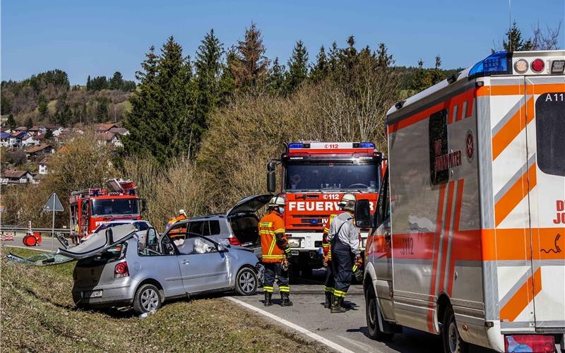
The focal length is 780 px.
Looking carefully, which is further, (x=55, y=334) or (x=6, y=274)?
(x=6, y=274)

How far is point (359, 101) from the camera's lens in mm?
39812

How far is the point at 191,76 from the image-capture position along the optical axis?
71750mm

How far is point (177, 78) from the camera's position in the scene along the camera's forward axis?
64.9 meters

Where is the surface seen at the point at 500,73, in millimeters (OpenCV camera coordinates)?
(1903, -903, 6770)

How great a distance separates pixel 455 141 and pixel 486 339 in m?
1.84

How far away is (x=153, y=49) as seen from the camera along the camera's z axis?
65750mm

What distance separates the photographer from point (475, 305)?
270 inches

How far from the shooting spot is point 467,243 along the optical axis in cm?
700

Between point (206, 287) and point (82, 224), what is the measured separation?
21.3m

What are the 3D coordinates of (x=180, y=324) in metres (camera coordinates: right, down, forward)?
(-1.66, 2.41, 12.61)

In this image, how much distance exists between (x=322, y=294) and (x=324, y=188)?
2717mm

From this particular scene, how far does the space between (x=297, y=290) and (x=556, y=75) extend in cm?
1160

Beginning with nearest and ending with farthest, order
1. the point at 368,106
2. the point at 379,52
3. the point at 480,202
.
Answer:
1. the point at 480,202
2. the point at 368,106
3. the point at 379,52

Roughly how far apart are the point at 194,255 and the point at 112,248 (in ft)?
5.47

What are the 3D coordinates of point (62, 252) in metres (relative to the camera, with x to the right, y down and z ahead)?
(-4.02, 1.39, 14.15)

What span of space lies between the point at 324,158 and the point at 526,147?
461 inches

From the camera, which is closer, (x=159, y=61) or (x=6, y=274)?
(x=6, y=274)

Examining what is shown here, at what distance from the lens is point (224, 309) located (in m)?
14.0

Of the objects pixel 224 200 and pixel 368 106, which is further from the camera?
pixel 224 200

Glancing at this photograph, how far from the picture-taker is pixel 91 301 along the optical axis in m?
14.6

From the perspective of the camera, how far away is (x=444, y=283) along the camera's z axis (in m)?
7.65

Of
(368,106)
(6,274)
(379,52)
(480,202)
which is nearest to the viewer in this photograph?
(480,202)
